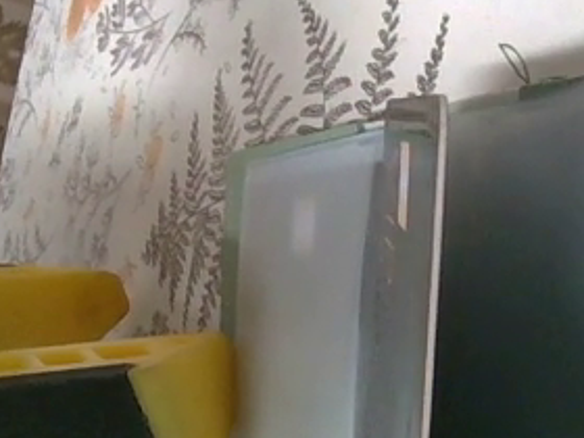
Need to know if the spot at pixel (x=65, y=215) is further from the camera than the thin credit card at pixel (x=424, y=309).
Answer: Yes
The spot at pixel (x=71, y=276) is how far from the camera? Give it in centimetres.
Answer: Approximately 26.7 cm
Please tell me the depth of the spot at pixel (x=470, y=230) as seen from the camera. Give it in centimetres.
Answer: Approximately 12.1 cm
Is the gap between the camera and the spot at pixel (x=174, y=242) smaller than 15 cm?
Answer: No
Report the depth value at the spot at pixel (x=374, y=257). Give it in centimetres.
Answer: Approximately 13.5 cm
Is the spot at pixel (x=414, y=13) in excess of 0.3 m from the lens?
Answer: No
